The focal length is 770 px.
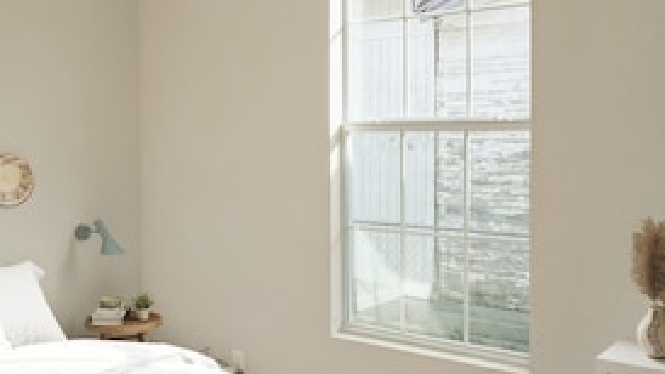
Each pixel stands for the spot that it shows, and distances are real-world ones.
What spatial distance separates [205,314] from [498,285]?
1589 mm

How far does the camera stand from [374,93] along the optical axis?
356cm

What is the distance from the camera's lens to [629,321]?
285cm

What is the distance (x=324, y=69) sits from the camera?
11.6 feet

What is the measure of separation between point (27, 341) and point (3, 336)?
7.4 inches

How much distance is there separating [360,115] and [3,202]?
175 centimetres

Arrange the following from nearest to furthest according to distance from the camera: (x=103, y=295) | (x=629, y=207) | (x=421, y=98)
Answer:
(x=629, y=207)
(x=421, y=98)
(x=103, y=295)

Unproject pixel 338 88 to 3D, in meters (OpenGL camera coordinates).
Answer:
(0.02, 0.46, -3.56)

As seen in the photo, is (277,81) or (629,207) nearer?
(629,207)

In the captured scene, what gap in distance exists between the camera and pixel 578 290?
294 cm

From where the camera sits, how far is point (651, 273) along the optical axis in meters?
2.57

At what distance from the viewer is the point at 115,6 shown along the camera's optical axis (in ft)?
13.3

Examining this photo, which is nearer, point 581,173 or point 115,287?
point 581,173

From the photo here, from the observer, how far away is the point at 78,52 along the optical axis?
3.88 metres

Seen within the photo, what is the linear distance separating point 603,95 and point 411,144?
2.87 ft

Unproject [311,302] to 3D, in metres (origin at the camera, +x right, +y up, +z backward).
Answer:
(-0.11, -0.54, -3.66)

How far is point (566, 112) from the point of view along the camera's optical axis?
2.93 m

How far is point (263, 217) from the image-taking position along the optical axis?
12.4 feet

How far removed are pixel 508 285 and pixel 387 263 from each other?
578 mm

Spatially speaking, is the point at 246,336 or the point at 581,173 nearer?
the point at 581,173

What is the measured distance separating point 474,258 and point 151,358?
1382 millimetres

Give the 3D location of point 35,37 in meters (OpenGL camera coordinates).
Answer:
(-1.48, 0.74, -3.67)

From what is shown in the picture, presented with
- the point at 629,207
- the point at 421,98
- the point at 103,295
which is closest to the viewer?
the point at 629,207
